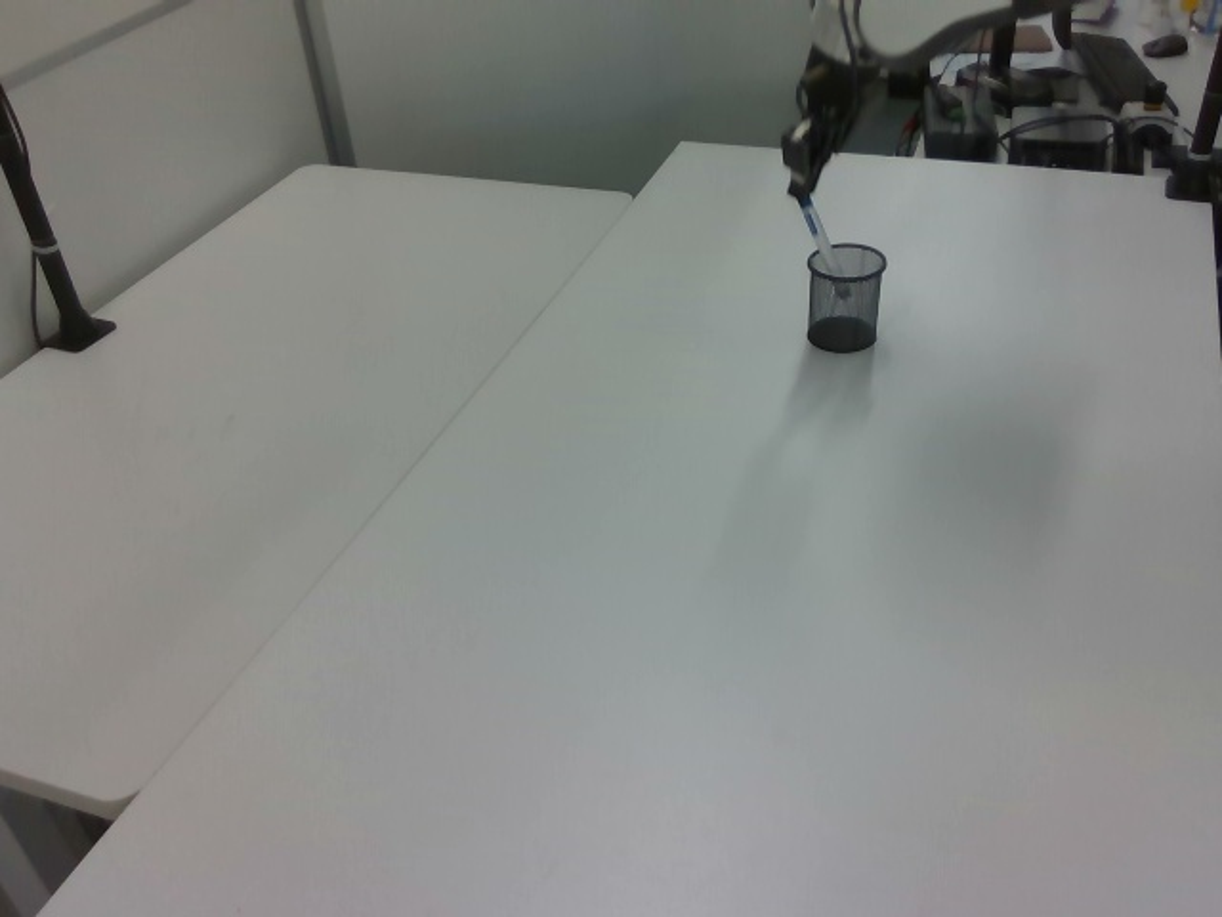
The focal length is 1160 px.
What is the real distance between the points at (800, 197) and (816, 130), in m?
0.10
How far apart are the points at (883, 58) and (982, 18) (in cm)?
9.4
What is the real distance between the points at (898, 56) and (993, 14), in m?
0.09
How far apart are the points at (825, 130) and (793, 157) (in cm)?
4.4
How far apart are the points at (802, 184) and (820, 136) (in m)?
0.07
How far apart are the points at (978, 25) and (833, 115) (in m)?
0.27
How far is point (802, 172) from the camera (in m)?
1.26
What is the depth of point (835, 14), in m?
1.13
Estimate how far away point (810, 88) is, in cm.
120.1
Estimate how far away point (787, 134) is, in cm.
121.8
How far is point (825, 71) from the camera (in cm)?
118.2
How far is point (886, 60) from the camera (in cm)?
103.2
